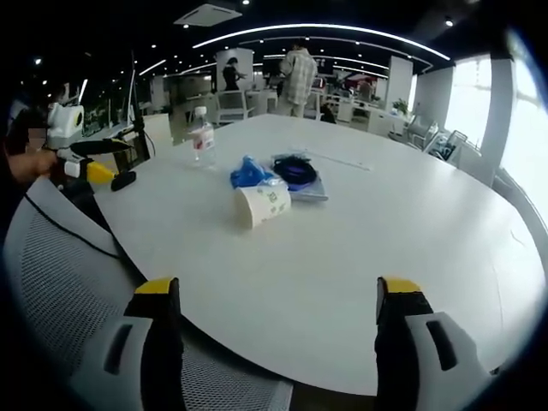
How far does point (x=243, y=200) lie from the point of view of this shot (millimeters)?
291 millimetres.

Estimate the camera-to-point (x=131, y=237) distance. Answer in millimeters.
267 millimetres.

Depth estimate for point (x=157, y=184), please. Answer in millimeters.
422 millimetres.

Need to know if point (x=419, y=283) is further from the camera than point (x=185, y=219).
No.

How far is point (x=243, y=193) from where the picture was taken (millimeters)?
285 millimetres.

